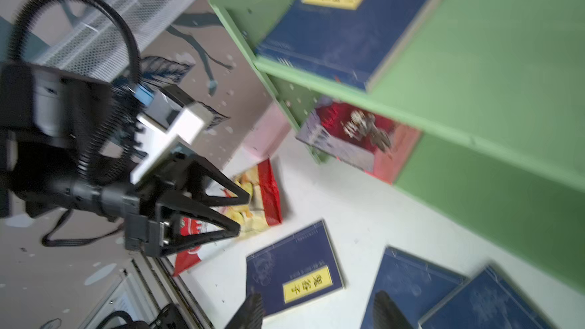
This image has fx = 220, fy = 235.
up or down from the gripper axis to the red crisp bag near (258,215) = down
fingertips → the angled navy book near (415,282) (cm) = 31.7
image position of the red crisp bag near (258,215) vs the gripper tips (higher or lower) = higher
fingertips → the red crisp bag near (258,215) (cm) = 40.3
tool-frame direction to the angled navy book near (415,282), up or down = down
